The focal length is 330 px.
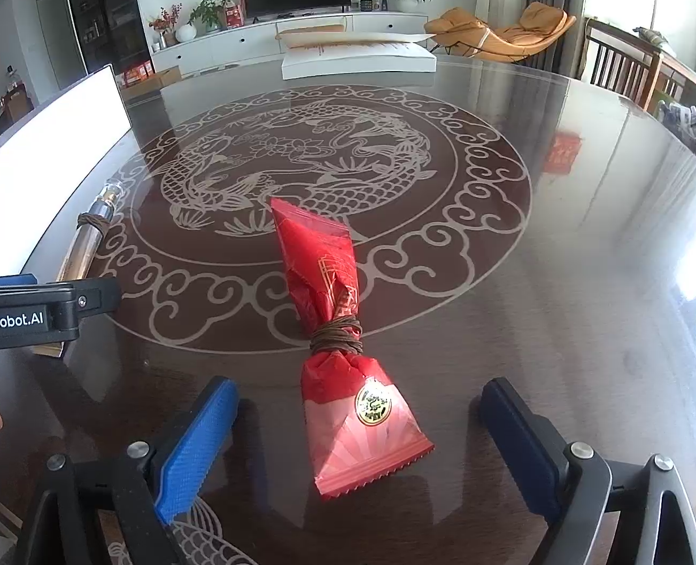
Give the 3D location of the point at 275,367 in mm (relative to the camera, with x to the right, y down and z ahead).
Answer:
(-30, 34, 128)

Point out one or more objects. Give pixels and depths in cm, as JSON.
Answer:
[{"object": "tube", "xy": [89, 239], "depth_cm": 16.9}, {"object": "flat white box", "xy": [356, 60], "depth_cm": 35.7}, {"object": "red snack packet", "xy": [345, 367], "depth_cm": 9.9}, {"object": "table", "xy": [591, 255], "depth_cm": 15.6}]

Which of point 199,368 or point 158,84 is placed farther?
point 158,84

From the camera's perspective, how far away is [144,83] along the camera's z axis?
201.0cm

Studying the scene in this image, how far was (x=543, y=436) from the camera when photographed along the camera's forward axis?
2.82 inches

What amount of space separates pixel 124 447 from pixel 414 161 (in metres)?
0.24

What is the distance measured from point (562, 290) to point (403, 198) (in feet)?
0.34

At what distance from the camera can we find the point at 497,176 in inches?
8.04

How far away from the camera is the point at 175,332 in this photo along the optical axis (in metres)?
0.14

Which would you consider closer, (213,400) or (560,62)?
(213,400)

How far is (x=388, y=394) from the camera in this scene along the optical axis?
9.5cm

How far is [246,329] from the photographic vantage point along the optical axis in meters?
0.14

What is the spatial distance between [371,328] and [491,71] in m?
0.47

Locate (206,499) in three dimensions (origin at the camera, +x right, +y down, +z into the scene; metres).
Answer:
(-0.053, 0.079, 0.094)

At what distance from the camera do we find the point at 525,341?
0.13 metres

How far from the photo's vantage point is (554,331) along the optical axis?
5.05 inches

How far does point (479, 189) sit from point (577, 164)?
0.12 metres

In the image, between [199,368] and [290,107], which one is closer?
[199,368]
